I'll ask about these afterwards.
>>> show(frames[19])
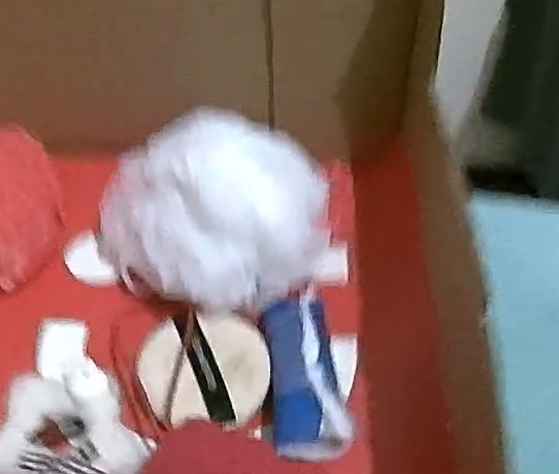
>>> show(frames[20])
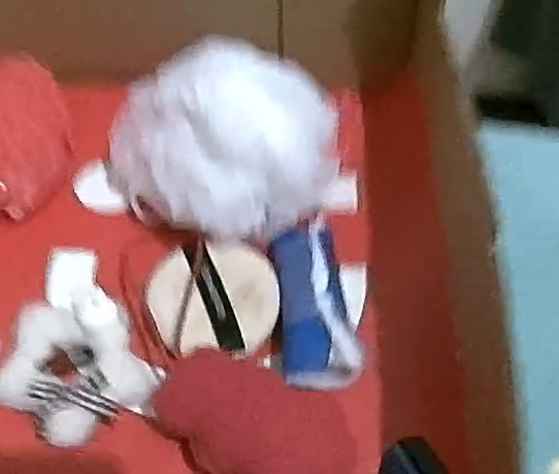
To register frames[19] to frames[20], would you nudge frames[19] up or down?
up
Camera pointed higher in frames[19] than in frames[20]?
yes
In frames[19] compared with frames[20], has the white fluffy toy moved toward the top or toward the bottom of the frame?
toward the bottom
